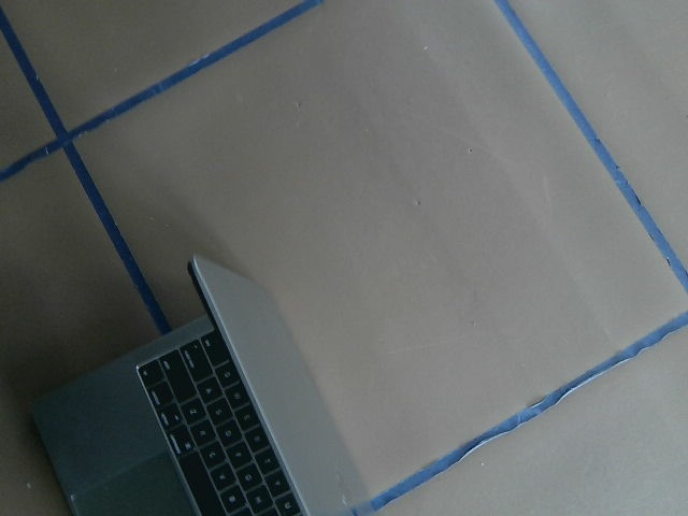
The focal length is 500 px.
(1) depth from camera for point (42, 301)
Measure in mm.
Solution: Roughly 424 mm
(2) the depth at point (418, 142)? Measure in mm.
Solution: Roughly 434 mm
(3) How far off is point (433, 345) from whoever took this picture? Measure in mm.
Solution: Roughly 413 mm
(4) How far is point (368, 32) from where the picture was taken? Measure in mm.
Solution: Roughly 447 mm
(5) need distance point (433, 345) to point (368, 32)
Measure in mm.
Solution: Roughly 281 mm
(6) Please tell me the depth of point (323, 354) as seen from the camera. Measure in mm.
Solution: Roughly 414 mm
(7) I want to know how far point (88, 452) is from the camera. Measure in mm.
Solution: Roughly 404 mm
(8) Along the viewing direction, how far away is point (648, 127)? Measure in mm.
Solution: Roughly 431 mm
